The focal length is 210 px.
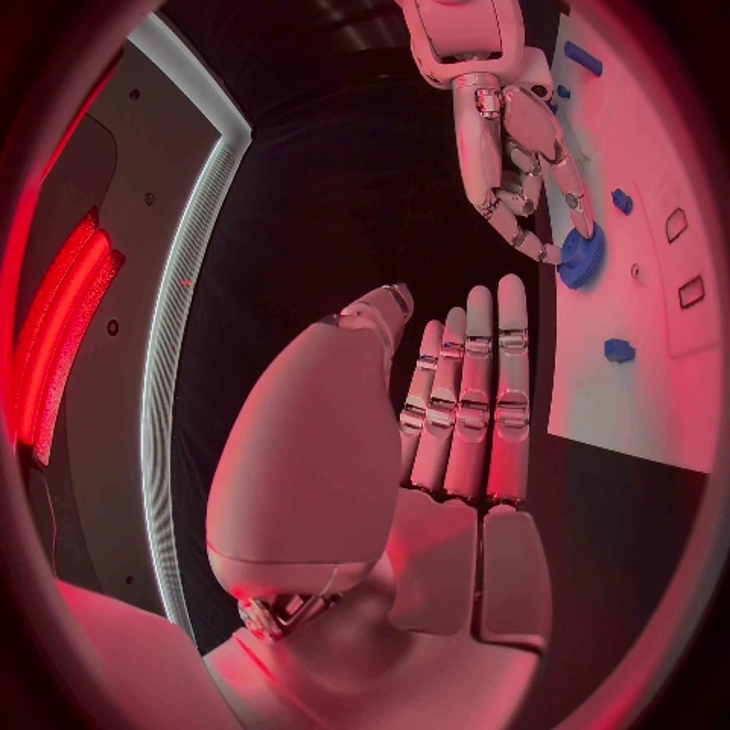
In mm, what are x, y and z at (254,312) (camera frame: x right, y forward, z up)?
(-485, 792, 180)

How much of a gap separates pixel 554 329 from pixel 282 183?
1.12 meters

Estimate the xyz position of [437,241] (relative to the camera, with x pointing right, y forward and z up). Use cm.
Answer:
(20.0, 55.2, 29.4)

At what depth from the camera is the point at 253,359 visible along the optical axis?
2.556ft

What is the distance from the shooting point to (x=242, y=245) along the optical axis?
871 millimetres

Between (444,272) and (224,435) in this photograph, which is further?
(224,435)

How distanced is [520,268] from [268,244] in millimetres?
968

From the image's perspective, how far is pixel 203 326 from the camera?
0.96 m

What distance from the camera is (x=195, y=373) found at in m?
0.95

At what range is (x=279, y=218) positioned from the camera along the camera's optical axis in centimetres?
78.6

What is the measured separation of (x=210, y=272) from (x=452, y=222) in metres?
1.27

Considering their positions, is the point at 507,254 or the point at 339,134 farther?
the point at 339,134

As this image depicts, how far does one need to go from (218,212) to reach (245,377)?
104.6cm

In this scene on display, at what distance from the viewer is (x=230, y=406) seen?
0.82m

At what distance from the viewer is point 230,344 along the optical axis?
0.84 meters

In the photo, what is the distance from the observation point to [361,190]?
652mm
